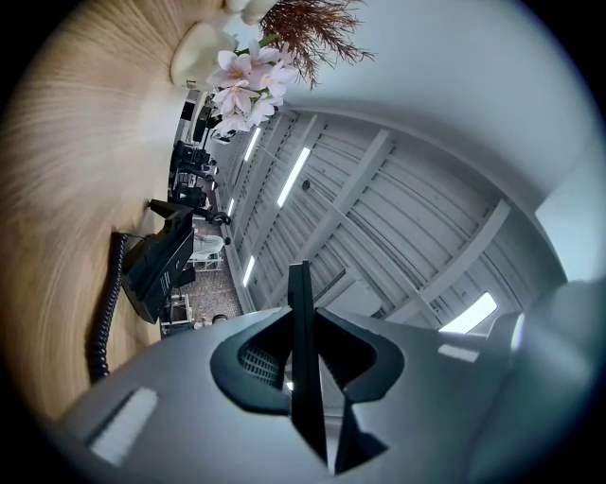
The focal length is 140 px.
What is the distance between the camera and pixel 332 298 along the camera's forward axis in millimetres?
2087

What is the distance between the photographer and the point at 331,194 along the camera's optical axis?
2.523 m

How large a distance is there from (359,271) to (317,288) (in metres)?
0.955

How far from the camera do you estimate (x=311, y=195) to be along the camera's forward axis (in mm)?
2881

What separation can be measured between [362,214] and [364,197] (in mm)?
276

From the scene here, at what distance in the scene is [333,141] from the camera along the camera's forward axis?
98.55 inches

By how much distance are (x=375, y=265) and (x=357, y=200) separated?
1.049 metres

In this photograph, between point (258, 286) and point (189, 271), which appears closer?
point (189, 271)

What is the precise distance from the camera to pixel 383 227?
6.113 ft

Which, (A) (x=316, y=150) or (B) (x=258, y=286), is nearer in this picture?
(A) (x=316, y=150)

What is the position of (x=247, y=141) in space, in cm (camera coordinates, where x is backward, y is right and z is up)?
(-451.9, -203.4, 368.8)

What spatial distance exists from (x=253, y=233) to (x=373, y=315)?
419.8 cm

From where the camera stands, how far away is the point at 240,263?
4.779 metres

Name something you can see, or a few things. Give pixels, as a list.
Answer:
- handset (173, 211)

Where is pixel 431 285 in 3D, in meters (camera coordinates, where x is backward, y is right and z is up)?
(-1.170, 1.384, -0.501)

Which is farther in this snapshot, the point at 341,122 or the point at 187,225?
the point at 341,122

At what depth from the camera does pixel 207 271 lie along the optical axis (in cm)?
411.3

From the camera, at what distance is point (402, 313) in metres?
1.354
